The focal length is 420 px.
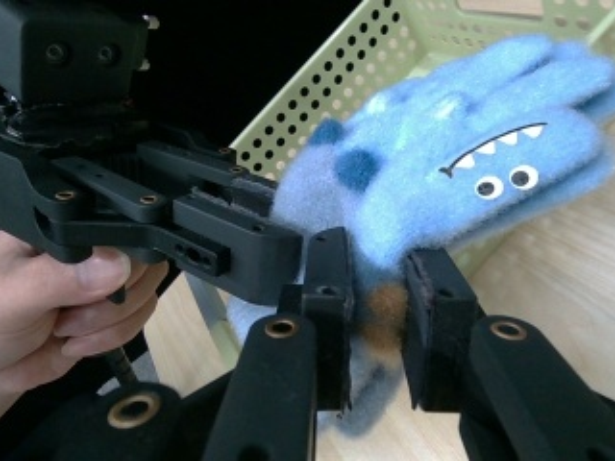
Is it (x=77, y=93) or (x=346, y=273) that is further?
(x=77, y=93)

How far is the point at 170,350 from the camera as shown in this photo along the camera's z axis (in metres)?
0.407

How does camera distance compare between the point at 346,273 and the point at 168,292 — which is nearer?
the point at 346,273

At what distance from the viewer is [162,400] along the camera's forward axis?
0.052m

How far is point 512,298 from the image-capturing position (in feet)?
0.781

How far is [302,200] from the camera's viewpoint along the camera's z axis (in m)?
0.127

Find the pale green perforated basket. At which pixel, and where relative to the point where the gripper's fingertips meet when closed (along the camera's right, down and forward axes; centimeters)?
[383,58], offset (5.5, -16.4, 26.6)

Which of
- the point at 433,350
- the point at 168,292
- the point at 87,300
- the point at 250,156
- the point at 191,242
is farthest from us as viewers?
the point at 168,292

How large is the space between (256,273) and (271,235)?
0.040ft

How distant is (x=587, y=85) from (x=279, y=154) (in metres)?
0.304

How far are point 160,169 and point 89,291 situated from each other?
53 millimetres

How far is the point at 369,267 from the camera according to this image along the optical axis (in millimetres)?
91

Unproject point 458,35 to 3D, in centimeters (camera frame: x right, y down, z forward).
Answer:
(12.6, -16.3, 34.1)

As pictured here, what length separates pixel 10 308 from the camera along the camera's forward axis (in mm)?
159

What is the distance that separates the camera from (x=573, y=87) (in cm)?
8.8

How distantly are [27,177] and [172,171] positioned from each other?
0.051 metres

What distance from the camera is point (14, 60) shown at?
14.4 centimetres

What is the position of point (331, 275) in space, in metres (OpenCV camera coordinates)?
(0.005, 0.008, 0.077)
